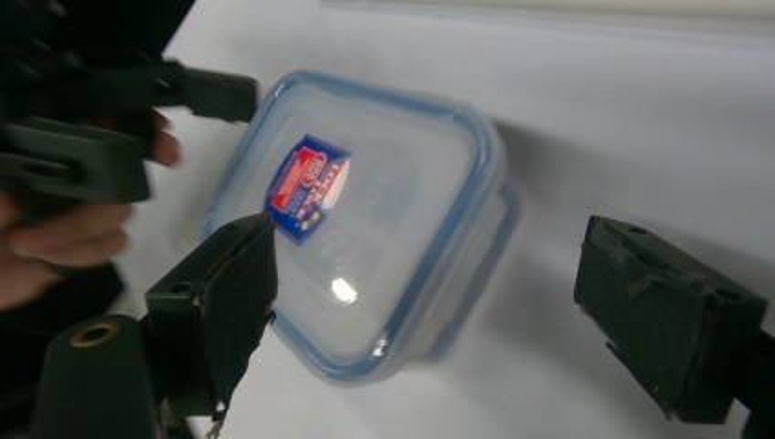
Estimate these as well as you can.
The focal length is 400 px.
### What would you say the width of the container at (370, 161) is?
0.116 m

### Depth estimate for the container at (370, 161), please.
0.131 m

